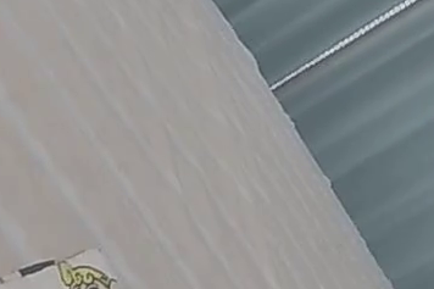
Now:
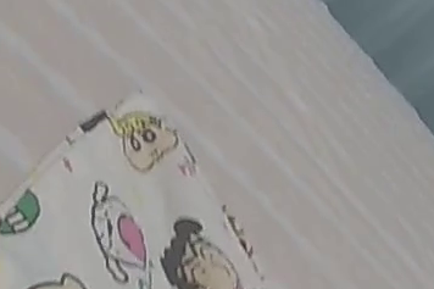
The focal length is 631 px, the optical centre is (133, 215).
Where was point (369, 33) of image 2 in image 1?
[373, 211]
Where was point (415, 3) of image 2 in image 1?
[422, 189]
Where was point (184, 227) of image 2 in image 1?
out of view
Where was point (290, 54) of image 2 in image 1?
[277, 226]
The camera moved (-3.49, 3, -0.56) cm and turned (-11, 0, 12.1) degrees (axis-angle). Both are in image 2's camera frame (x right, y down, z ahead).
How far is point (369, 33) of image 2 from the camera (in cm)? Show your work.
Same point in image 1: (373, 211)
Lens distortion: too large to triangulate
Depth ≈ 141.7 cm
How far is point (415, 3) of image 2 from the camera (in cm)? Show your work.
Same point in image 1: (422, 189)
Lens distortion: too large to triangulate
Depth ≈ 135.3 cm
